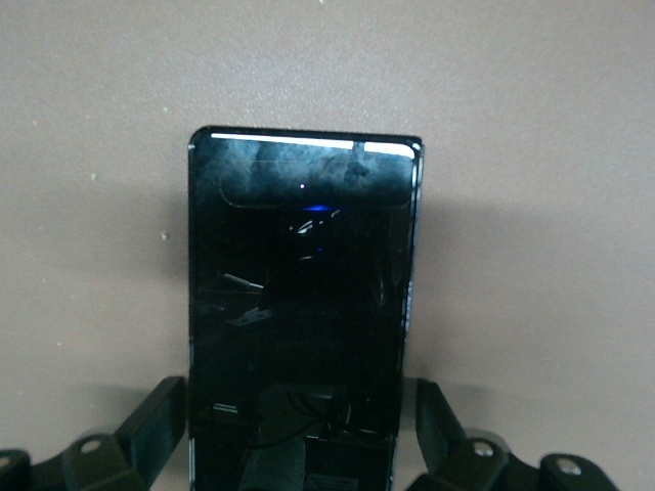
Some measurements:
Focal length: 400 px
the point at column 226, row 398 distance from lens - 13.0 centimetres
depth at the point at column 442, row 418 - 12.0 centimetres
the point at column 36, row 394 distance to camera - 14.2 centimetres
